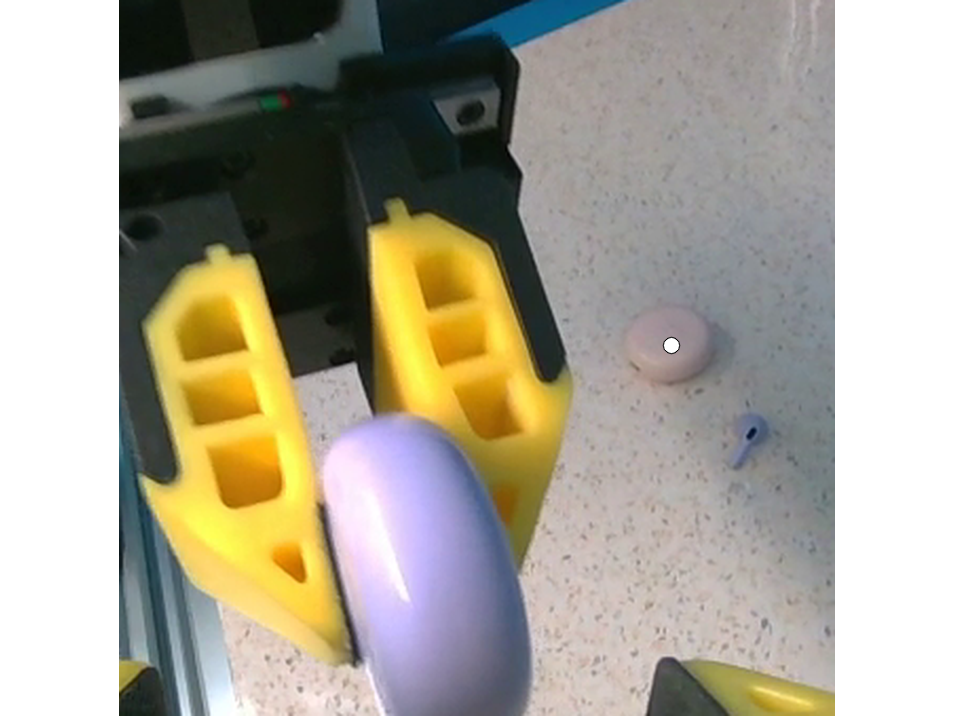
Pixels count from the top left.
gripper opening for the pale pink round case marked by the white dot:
0.047 m
